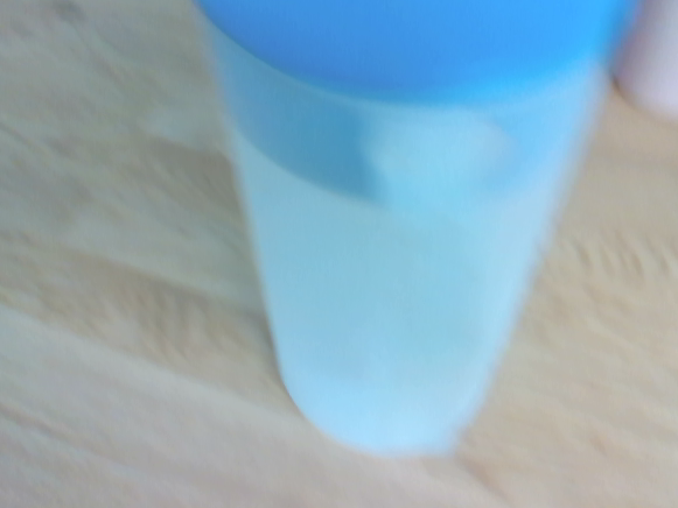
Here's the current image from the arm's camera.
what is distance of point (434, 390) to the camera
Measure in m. About 0.306m
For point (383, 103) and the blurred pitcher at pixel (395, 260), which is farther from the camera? The blurred pitcher at pixel (395, 260)
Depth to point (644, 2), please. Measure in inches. About 17.3in
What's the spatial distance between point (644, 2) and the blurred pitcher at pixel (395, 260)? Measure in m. About 0.318m
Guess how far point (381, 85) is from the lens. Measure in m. About 0.166m
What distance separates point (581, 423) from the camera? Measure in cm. About 36.6cm
